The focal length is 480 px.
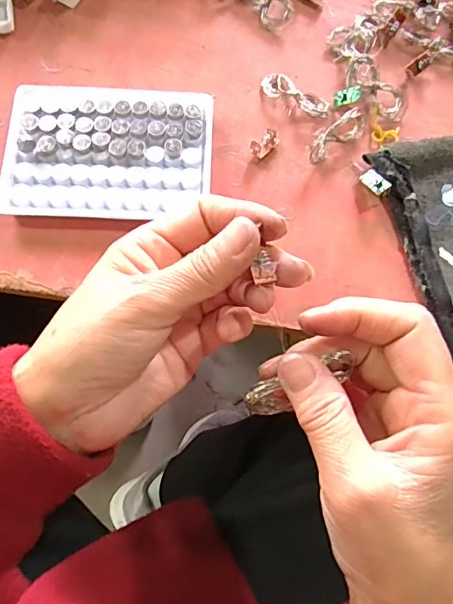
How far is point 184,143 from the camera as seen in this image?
31.0 centimetres

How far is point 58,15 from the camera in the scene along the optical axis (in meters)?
0.350

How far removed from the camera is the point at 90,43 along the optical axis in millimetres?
344

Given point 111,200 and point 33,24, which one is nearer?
point 111,200

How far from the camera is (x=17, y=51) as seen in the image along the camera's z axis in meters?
0.340

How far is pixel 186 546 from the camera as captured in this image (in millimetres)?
363

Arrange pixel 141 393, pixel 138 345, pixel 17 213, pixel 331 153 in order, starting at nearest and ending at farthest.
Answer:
pixel 138 345 → pixel 141 393 → pixel 17 213 → pixel 331 153

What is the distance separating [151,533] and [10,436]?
221mm

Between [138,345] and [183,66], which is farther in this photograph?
[183,66]

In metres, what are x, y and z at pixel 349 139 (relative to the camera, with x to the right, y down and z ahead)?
(0.084, -0.111, 0.325)

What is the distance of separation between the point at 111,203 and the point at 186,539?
0.258m

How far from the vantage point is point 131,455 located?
0.763 metres

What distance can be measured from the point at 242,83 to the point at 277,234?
189mm

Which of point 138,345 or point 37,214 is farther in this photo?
point 37,214

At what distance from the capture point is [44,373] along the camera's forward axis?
187mm

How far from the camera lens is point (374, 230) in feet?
1.009

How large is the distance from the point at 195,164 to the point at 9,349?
6.63 inches

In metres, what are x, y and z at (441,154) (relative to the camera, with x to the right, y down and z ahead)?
(0.140, -0.096, 0.310)

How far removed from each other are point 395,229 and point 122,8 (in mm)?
258

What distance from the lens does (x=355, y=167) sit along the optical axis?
320mm

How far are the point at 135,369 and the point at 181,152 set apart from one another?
0.166 m

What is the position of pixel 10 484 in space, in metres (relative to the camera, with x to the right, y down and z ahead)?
(-0.086, 0.072, 0.189)

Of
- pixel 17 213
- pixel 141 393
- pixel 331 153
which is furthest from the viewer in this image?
pixel 331 153
